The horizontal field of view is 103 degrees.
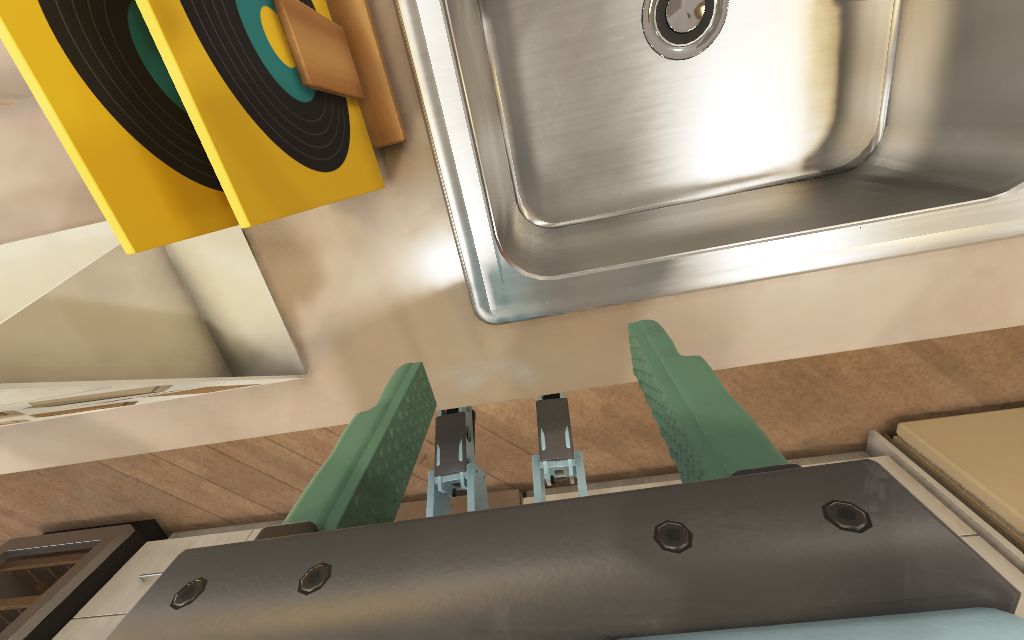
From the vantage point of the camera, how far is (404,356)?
1.416ft

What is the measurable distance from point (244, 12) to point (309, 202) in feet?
0.31

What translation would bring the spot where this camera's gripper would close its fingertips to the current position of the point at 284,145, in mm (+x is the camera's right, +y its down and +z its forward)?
(-128, -111, 69)

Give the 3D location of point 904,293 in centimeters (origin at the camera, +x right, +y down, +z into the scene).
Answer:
(36.4, -2.5, 38.1)

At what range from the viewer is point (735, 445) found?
80mm

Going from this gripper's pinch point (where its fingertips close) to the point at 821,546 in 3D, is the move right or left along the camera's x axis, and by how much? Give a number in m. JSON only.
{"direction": "right", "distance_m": 0.030}

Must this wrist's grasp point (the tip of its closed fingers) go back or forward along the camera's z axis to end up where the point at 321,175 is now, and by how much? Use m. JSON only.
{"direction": "forward", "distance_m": 0.101}

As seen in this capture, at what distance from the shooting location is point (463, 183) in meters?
0.36

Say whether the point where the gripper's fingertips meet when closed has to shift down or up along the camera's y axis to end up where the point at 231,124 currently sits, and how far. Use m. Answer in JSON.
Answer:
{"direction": "up", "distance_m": 0.104}

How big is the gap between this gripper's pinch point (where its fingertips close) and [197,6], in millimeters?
208

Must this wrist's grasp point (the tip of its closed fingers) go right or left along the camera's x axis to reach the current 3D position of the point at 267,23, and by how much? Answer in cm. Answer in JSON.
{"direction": "left", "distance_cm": 13.9}

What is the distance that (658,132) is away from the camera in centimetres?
49.0

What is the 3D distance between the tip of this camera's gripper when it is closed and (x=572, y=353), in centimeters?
27.6

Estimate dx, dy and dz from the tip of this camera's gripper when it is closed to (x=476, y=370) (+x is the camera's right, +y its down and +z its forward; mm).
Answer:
(-43, 36, 282)

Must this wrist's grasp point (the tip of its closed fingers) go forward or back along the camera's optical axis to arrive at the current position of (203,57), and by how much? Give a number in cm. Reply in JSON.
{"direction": "forward", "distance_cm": 2.3}

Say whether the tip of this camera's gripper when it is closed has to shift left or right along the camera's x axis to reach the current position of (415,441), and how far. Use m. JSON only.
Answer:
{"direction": "left", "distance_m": 0.037}

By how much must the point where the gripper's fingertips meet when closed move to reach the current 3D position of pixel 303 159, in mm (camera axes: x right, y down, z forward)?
(-125, -109, 84)

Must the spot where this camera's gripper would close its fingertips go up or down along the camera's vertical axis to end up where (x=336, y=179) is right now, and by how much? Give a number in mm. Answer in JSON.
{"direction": "up", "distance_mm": 109}

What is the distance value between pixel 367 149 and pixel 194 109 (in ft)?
0.56
